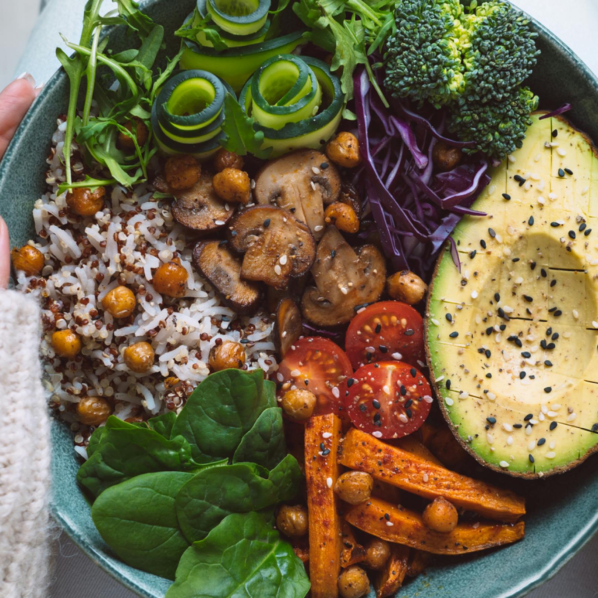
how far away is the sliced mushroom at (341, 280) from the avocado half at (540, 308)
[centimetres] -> 6.0 cm
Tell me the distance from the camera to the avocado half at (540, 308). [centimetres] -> 27.3 cm
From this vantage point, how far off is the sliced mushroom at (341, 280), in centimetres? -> 28.1 cm
